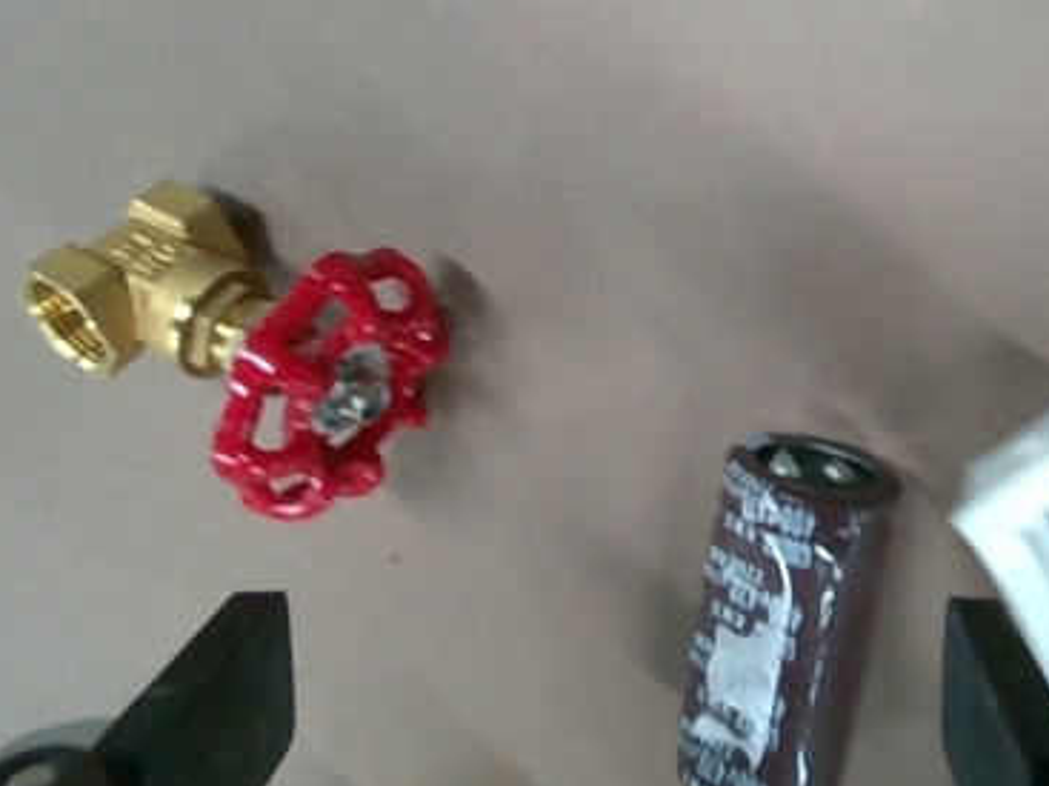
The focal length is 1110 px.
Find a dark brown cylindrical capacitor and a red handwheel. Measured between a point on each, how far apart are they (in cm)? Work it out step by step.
Dark brown cylindrical capacitor: pixel (778, 633), depth ≈ 18.1 cm
Red handwheel: pixel (247, 352), depth ≈ 17.9 cm
Offset in the image plane ≈ 9.8 cm
Depth offset = 18.1 − 17.9 = 0.2 cm
Straight-line distance = √(offset in the image plane² + depth offset²) = √(9.8² + 0.2²) = 9.8 cm
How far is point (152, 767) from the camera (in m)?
0.11
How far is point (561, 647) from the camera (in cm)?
22.3
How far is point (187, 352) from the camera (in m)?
0.20
